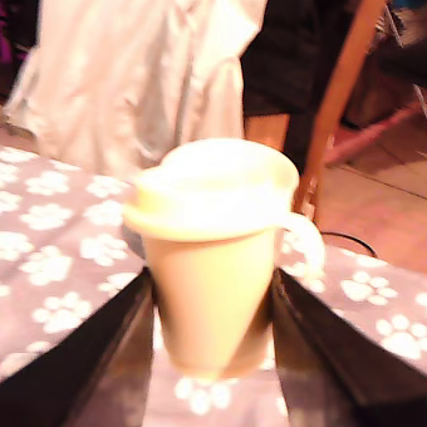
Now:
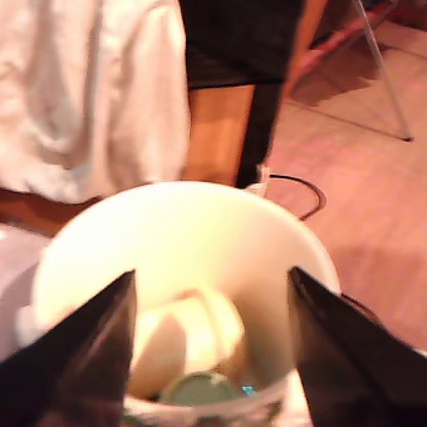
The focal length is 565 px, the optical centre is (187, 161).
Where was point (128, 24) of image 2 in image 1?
[208, 73]
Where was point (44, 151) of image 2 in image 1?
[143, 160]
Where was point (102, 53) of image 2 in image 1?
[190, 90]
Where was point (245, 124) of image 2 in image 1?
[282, 145]
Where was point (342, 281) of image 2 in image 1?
hidden
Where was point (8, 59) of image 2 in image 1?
[126, 97]
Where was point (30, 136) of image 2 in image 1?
[135, 149]
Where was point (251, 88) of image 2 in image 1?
[287, 117]
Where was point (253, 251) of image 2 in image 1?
[263, 172]
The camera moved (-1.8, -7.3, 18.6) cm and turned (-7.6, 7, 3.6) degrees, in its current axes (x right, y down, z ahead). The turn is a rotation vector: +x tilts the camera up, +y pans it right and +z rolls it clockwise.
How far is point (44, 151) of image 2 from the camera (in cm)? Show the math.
Same point in image 1: (143, 160)
Lens distortion: small
Without the rotation = (143, 160) rotated by (7.6, -7, -3.6) degrees = (69, 89)
Shift in y = 89 − 151 = -62 px
Pixels from centre = 89 − 161 = -72 px
Depth = (focal length × move down − pixels from centre × move ahead) / shift = (565 × (-7.3) − (-72) × 18.6) / (-62) = (-4124.5 − (-1339.2)) / (-62) = -2785.3 / (-62) = 44.9 cm
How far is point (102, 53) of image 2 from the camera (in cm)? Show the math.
Same point in image 1: (190, 90)
Lens distortion: small
Without the rotation = (190, 90) rotated by (7.6, -7, -3.6) degrees = (113, 13)
Shift in y = 13 − 53 = -40 px
Pixels from centre = 13 − 161 = -148 px
Depth = (focal length × move down − pixels from centre × move ahead) / shift = (565 × (-7.3) − (-148) × 18.6) / (-40) = (-4124.5 − (-2752.8)) / (-40) = -1371.7 / (-40) = 34.3 cm
